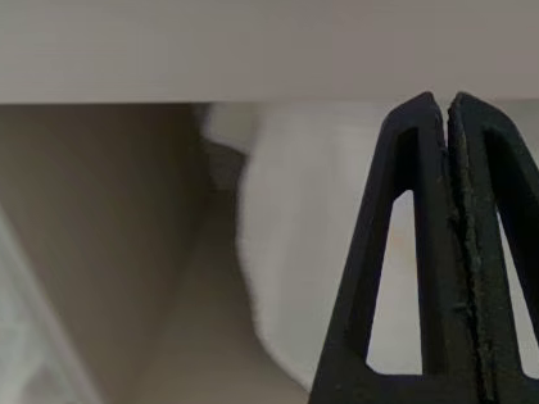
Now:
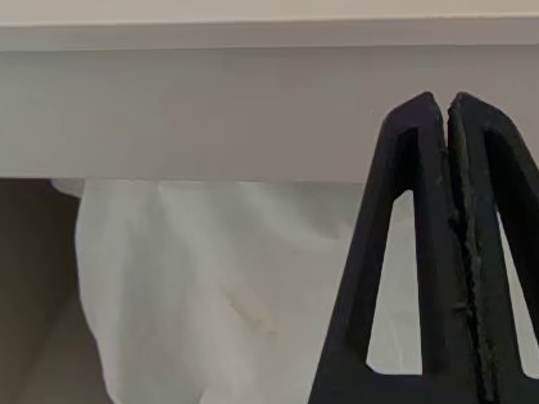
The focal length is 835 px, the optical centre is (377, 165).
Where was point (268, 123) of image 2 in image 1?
[509, 39]
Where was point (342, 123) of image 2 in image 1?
out of view
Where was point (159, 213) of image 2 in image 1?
[332, 152]
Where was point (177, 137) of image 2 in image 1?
[418, 55]
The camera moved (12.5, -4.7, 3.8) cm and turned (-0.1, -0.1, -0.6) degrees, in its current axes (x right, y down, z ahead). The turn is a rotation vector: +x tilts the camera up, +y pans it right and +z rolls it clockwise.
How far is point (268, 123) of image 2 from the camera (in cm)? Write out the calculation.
Same point in image 1: (509, 39)
Lens distortion: small
With the camera's turn undone = (509, 39) rotated by (0.1, 0.1, 0.6) degrees = (512, 39)
Disparity in x = 512 - 268 = 244 px
Pixels from centre = 512 - 377 = 135 px
Depth = (focal length * move right - pixels from centre * move ahead) / disparity = (835 * 12.5 - 135 * 3.8) / 244 = (10437.5 - 513) / 244 = 9924.5 / 244 = 40.7 cm
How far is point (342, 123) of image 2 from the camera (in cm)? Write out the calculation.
Same point in image 1: out of view, so can't triangulate
Depth by eye ≈ 40.0 cm
